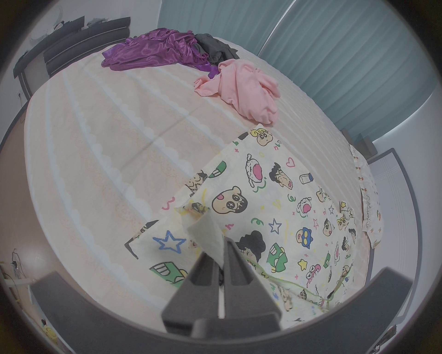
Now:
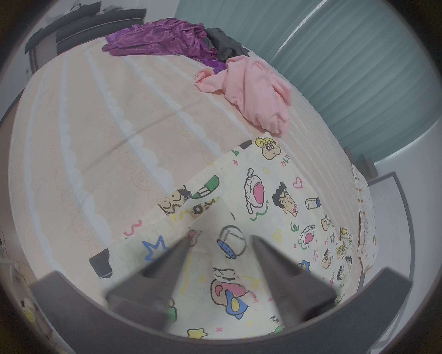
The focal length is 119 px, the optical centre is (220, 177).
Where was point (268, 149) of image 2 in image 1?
[261, 138]
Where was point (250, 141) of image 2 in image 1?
[246, 133]
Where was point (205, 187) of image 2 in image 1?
[216, 169]
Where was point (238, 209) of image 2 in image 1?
[243, 184]
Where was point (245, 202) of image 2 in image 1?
[247, 179]
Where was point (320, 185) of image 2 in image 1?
[313, 164]
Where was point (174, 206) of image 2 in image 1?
[196, 185]
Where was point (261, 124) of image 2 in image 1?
[254, 117]
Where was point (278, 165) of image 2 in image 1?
[271, 149]
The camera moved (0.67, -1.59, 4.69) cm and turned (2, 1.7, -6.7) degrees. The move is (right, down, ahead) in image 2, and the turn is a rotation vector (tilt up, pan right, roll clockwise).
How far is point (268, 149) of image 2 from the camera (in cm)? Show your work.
Match in image 1: (261, 138)
Lens distortion: small
Without the rotation = (261, 138) rotated by (-2, -1.7, 6.7) degrees = (261, 148)
Parallax in x = 261 - 268 = -7 px, too small to triangulate
Depth ≈ 18.7 cm
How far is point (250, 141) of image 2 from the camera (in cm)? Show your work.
Match in image 1: (246, 133)
Lens distortion: small
Without the rotation = (246, 133) rotated by (-2, -1.7, 6.7) degrees = (247, 141)
Parallax in x = 247 - 250 = -3 px, too small to triangulate
Depth ≈ 18.9 cm
